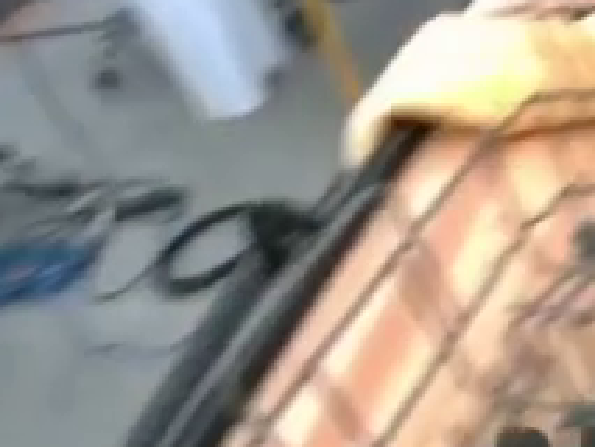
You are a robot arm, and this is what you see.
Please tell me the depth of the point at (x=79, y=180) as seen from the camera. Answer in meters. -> 2.897 m.
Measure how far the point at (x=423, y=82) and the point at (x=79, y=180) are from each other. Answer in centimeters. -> 231.6 cm.
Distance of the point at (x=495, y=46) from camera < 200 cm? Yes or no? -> Yes.
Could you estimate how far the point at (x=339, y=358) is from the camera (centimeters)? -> 53.9 cm.
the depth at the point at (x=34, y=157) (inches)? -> 125.0 in.
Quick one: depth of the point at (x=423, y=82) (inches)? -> 27.4 in.
